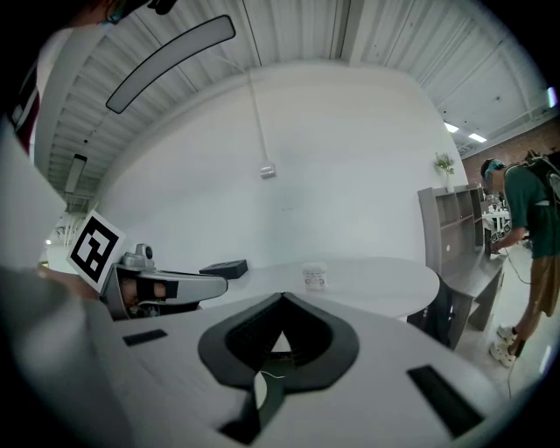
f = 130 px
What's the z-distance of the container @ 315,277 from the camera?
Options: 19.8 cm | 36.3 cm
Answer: 36.3 cm
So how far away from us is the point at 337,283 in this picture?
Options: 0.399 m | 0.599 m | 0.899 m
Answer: 0.399 m
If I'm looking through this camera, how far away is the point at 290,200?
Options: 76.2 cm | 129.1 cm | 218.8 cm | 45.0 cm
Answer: 76.2 cm
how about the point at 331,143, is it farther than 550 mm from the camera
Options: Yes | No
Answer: Yes
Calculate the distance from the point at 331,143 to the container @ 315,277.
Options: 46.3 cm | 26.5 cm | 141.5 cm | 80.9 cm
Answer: 80.9 cm
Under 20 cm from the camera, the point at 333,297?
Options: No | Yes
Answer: No
